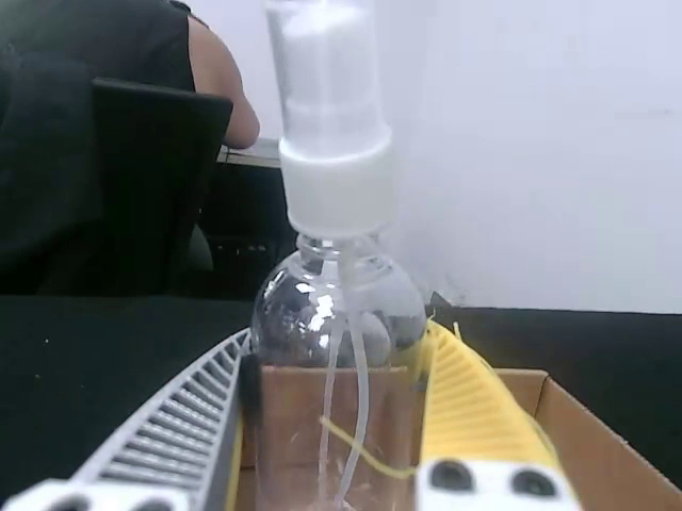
Question: Where along the depth axis is the held bottle located at (329, 318), counting from the camera? Measure in mm. Answer in a sentence.
Answer: The distance between the lens and the held bottle located at (329, 318) is 104 millimetres.

Question: What's the range from the camera to the point at (477, 104)? Measure in mm. Answer in a sentence.
Answer: The range from the camera to the point at (477, 104) is 1359 millimetres.

Question: Tell me the distance from the camera to the point at (419, 27). Measure in mm. Answer in a sentence.
Answer: The point at (419, 27) sits 1616 millimetres from the camera.

